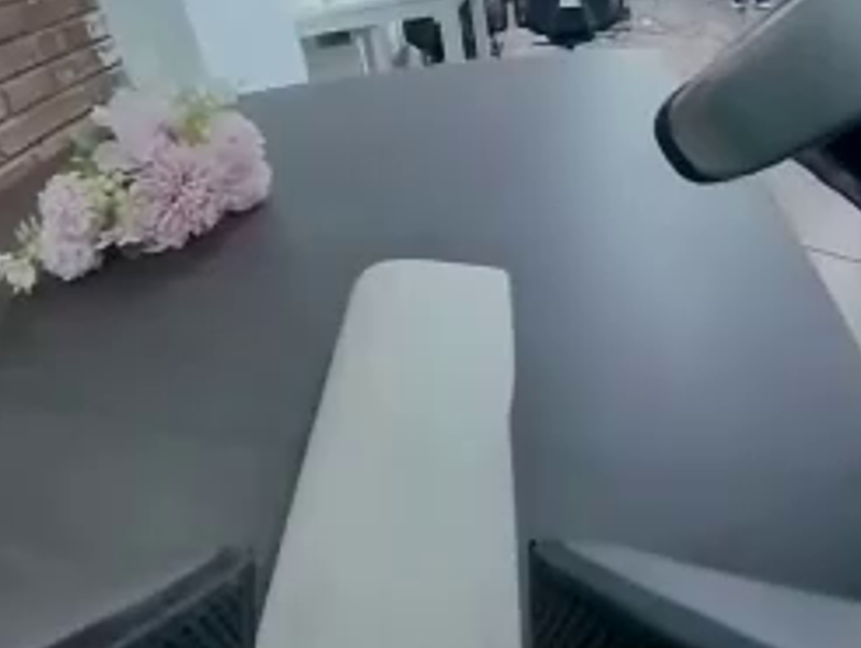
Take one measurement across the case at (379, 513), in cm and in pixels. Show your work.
Actual size ≈ 5.9 cm
Edges: (288, 513), (516, 513)
Size in pixels = 516 − 288 = 228 px
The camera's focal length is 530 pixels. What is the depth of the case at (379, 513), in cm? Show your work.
Depth = focal length × actual size / size in pixels = 530 × 5.9 / 228 = 13.7 cm
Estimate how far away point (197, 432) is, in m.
0.200
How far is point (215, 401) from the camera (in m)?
0.214
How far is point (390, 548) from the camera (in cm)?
11.7
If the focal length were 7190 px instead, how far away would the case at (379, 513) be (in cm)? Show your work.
Depth = focal length × actual size / size in pixels = 7190 × 5.9 / 228 = 186.1 cm
